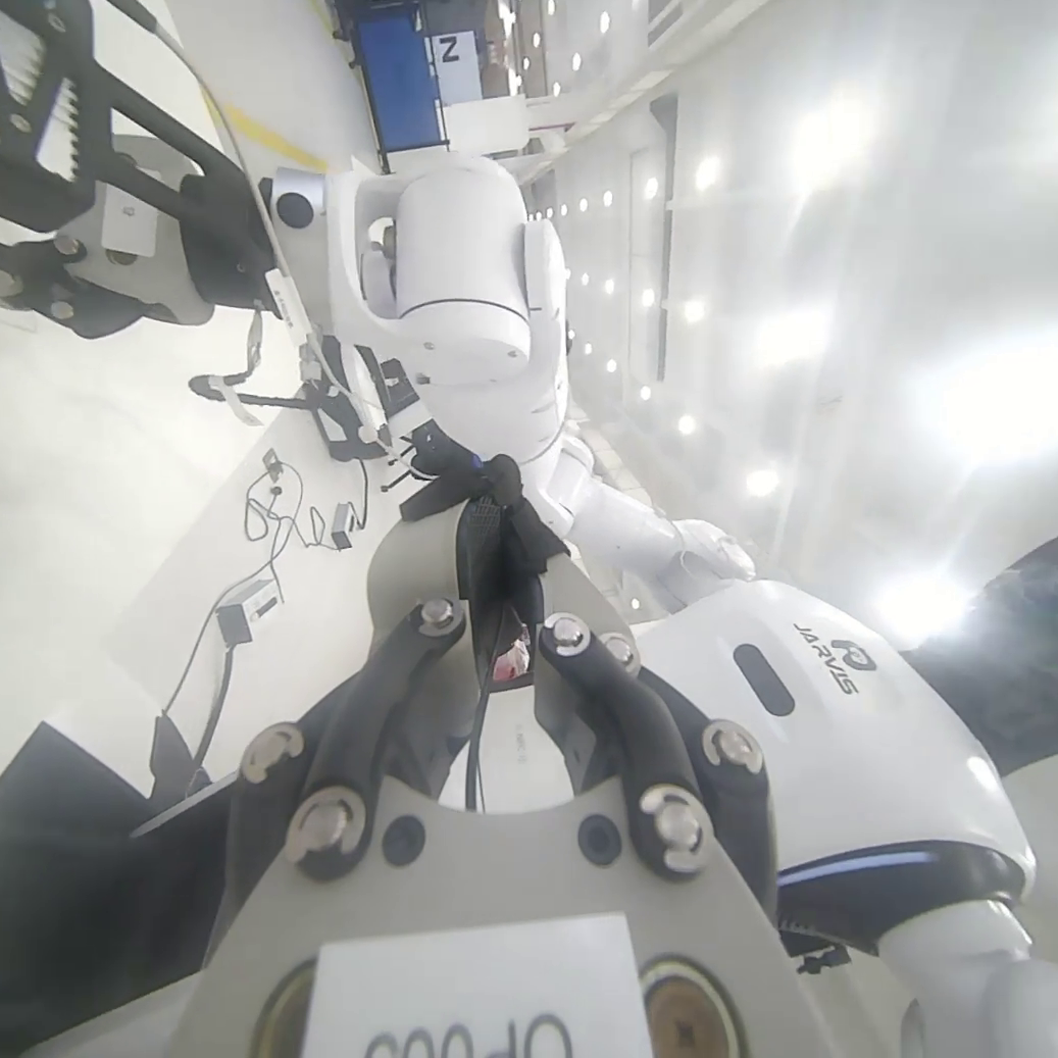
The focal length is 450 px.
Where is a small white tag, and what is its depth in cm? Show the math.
Position in the image: (550, 989)
Edge pixels: (314, 986), (639, 986)
Apparent size = 639 - 314 = 325 px
Actual size ≈ 3.3 cm
Distance from the camera = focal length · actual size / apparent size = 450 · 3.3 / 325 = 4.6 cm
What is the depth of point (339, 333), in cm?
24.1
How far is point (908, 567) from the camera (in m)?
3.328
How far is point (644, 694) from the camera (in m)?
0.079
